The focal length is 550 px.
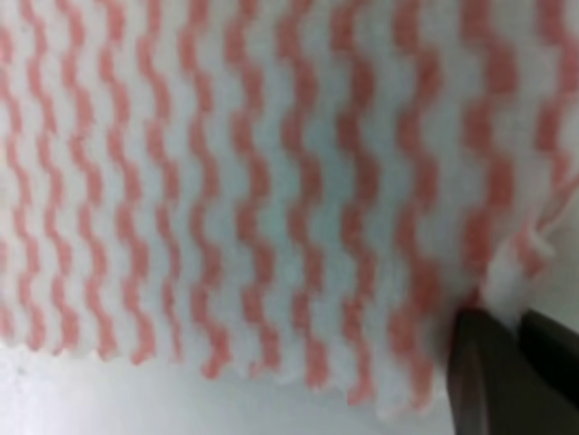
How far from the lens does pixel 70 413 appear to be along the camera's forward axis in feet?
0.602

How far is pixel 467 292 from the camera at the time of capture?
0.129 metres

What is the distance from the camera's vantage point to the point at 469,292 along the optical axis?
0.129m

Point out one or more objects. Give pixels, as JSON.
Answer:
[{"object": "towel", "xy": [225, 182]}]

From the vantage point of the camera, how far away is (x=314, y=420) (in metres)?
0.152

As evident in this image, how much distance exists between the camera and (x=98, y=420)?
0.178m

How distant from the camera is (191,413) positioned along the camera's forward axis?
0.167 metres
